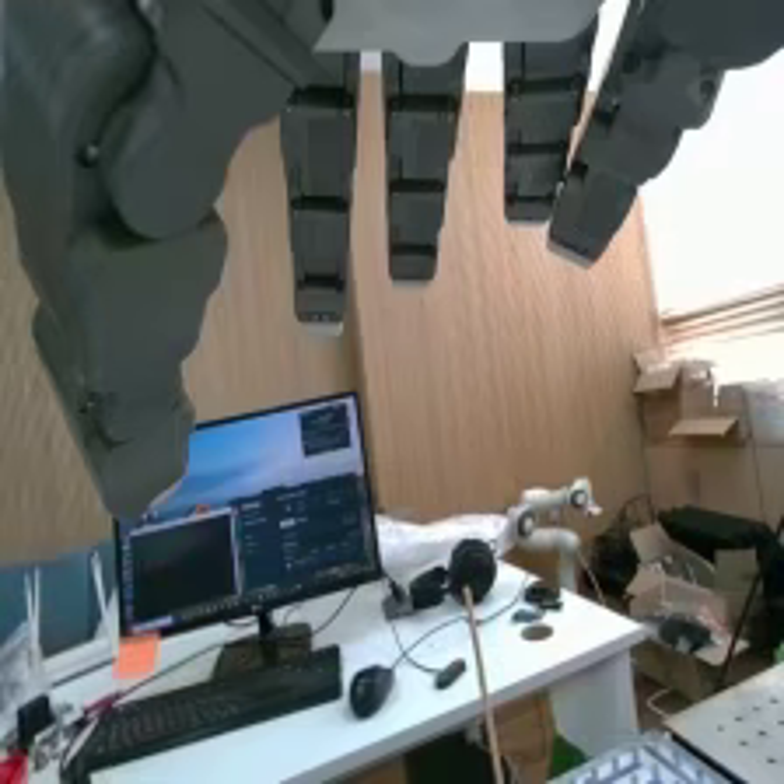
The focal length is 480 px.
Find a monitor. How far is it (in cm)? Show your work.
Location: (271, 509)
Opposite edges: (118, 541), (368, 491)
Size in the image = sqrt((368 - 118)**2 + (541 - 491)**2) = 255 px
True size ~ 53.4 cm
Depth = focal length * true size / size in the image = 480 * 53.4 / 255 = 100.5 cm
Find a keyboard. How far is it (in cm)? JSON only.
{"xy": [162, 722], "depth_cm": 81.9}
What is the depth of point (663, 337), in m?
3.497
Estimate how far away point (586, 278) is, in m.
3.348
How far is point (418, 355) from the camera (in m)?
2.817
